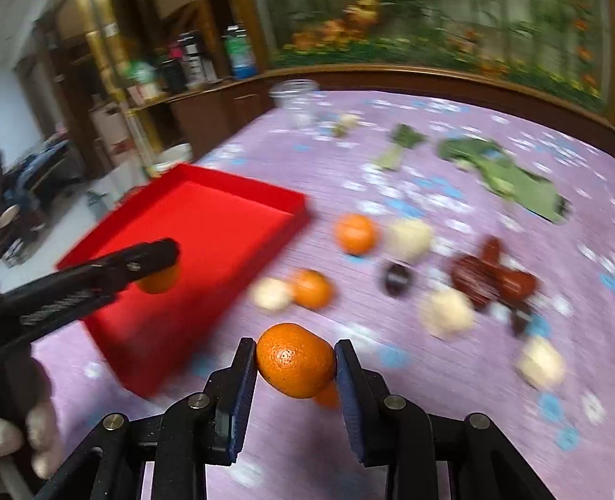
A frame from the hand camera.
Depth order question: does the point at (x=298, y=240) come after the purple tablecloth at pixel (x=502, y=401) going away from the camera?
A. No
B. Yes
B.
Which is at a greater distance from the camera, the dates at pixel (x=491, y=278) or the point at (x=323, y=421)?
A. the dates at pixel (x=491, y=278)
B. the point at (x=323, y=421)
A.
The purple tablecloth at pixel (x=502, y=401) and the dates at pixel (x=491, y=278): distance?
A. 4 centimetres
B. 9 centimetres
B.
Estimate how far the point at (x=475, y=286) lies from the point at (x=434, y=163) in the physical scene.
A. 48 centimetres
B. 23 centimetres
B.
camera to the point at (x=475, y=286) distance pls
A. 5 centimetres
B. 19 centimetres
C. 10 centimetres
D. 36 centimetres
B.
